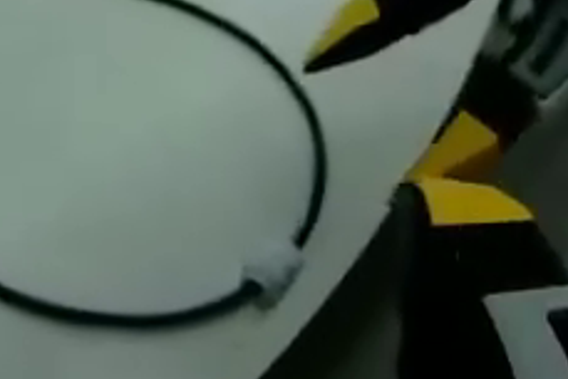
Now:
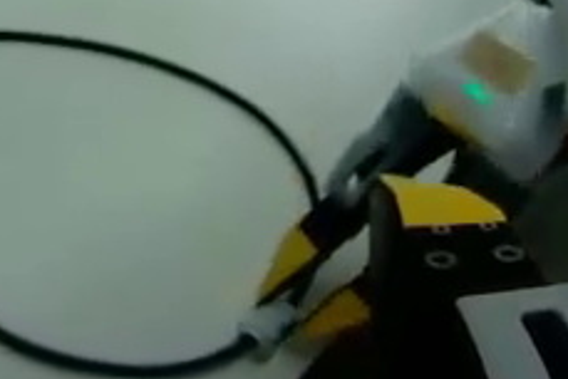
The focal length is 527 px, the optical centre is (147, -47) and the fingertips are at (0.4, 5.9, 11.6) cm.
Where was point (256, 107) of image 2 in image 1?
[253, 37]
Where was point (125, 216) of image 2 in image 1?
[119, 156]
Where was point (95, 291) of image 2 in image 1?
[91, 239]
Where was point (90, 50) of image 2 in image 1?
out of view
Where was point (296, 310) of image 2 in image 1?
[301, 253]
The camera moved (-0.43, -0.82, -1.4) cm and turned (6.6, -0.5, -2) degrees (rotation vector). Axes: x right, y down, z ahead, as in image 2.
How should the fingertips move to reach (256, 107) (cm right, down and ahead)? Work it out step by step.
Same point in image 1: (253, 37)
Lens distortion: small
With the camera's turn undone = (253, 37) rotated by (-6.6, 0.5, 2) degrees = (256, 105)
Disparity in y = 105 − 107 = -2 px, too small to triangulate
Estimated depth ≈ 35.3 cm
Right of the camera ≈ 7.6 cm
Down from the camera ≈ 10.9 cm
Offset = (right, down, depth) − fingertips = (7.6, 10.9, 35.3) − (0.4, 5.9, 11.6) = (7.2, 5.0, 23.7) cm
Between the fingers? no
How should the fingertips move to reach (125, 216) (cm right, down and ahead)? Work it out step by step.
Same point in image 1: (119, 156)
Lens distortion: too large to triangulate
Estimated depth ≈ 25.2 cm
Right of the camera ≈ -1.2 cm
Down from the camera ≈ 13.9 cm
Offset = (right, down, depth) − fingertips = (-1.2, 13.9, 25.2) − (0.4, 5.9, 11.6) = (-1.6, 8.0, 13.6) cm
Between the fingers? no
